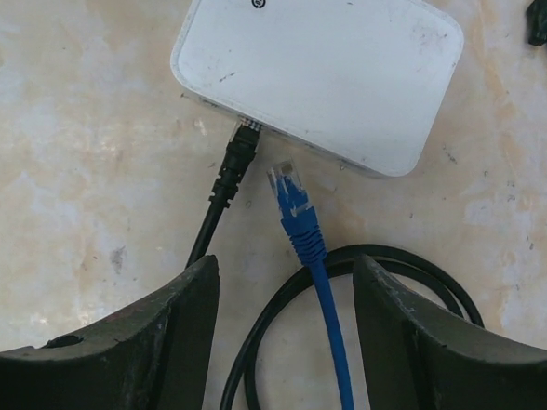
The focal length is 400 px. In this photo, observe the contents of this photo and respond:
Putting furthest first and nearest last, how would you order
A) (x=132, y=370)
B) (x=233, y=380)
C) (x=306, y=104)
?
(x=233, y=380) > (x=306, y=104) > (x=132, y=370)

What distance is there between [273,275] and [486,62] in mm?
141

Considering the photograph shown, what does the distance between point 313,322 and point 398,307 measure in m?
0.096

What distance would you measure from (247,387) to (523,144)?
175 mm

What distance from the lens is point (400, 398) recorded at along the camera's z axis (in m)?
0.083

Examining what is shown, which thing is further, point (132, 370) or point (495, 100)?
point (495, 100)

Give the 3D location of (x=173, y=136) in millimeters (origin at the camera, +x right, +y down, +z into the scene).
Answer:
(-41, -29, 171)

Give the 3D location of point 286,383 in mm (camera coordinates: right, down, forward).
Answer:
(7, 83, 186)

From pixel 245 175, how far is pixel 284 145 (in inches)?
0.84

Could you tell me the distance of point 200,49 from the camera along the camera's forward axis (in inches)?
5.81

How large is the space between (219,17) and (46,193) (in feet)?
0.321

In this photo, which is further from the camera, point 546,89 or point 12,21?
point 546,89

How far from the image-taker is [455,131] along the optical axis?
0.185 m

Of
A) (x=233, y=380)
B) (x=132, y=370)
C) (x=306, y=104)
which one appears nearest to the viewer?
(x=132, y=370)

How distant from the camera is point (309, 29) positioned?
151 millimetres

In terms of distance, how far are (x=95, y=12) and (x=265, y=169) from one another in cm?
9.1

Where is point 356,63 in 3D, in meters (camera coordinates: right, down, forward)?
(0.032, -0.054, 0.154)

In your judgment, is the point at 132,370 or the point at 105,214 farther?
the point at 105,214

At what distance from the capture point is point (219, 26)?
0.484 ft

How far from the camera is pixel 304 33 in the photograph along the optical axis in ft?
0.494

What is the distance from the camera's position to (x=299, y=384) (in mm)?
187

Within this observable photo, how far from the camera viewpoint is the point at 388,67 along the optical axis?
6.11 inches

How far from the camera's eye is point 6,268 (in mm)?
167
